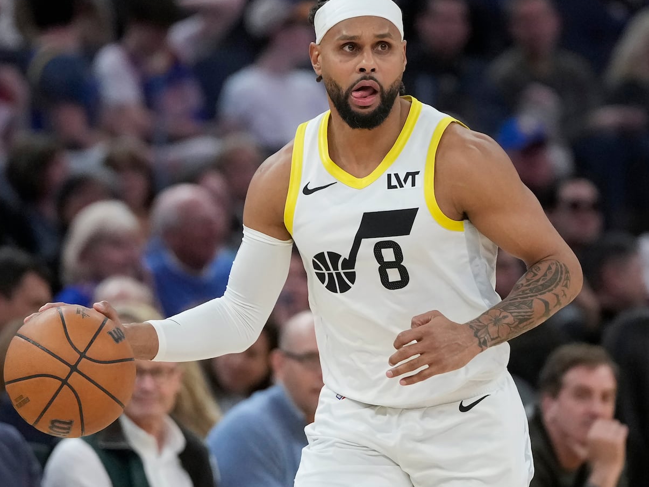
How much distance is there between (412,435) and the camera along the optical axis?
759 cm

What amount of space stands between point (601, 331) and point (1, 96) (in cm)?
501

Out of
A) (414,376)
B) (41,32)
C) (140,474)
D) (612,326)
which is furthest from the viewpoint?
(41,32)

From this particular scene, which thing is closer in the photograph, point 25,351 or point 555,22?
point 25,351

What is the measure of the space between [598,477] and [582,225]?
7.38 metres

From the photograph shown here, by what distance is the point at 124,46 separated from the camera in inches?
765

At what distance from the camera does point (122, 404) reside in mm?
7790

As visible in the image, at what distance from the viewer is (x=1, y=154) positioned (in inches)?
696

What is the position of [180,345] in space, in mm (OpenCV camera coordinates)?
(-460, 326, 8048)

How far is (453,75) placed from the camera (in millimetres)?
21481

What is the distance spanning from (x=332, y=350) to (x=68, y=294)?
6200mm

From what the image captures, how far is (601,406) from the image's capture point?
11378 mm

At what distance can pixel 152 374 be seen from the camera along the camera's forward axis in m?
10.7

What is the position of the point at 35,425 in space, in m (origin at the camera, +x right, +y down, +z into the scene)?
(-0.89, 0.56, 7.73)

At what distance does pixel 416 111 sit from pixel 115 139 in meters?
10.5

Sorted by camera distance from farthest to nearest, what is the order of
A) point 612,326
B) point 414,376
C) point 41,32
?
point 41,32 → point 612,326 → point 414,376

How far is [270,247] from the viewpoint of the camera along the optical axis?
27.0 feet

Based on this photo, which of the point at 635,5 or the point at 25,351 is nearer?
the point at 25,351

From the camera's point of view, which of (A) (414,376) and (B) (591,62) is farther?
(B) (591,62)

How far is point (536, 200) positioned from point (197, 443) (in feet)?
11.8

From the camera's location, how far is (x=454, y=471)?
7.60 metres

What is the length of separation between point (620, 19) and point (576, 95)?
3.06 metres

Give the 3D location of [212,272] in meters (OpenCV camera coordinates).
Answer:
(-0.71, 0.19, 16.02)
